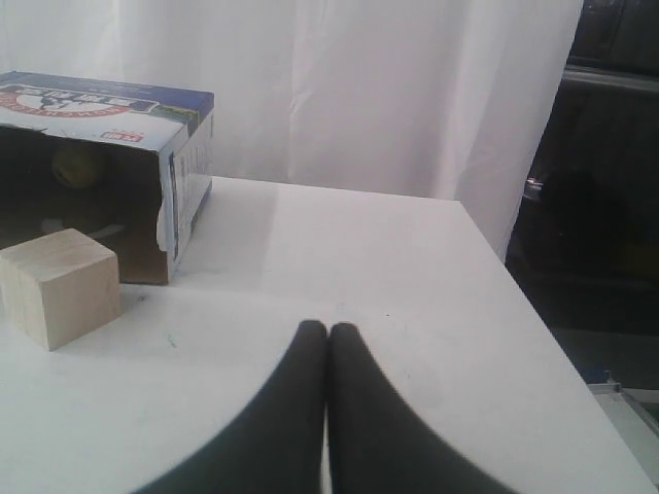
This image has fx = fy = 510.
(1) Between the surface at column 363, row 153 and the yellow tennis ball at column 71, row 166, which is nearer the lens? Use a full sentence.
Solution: Out of the yellow tennis ball at column 71, row 166 and the surface at column 363, row 153, closest to the camera is the yellow tennis ball at column 71, row 166.
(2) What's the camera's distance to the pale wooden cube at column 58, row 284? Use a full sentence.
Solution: The distance between the lens and the pale wooden cube at column 58, row 284 is 37 cm.
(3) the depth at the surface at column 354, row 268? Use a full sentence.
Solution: The camera sees the surface at column 354, row 268 at a depth of 55 cm.
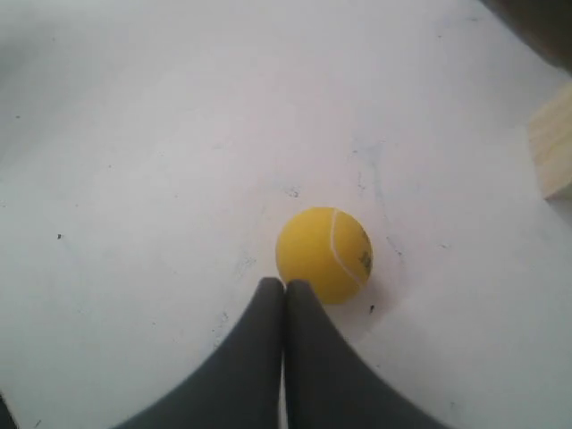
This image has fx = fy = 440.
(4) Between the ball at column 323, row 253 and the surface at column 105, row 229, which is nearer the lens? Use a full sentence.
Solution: Out of the surface at column 105, row 229 and the ball at column 323, row 253, closest to the camera is the ball at column 323, row 253.
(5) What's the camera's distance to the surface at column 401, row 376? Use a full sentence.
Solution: The distance between the lens and the surface at column 401, row 376 is 28 cm.
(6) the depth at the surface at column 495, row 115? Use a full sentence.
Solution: The camera sees the surface at column 495, row 115 at a depth of 34 cm.
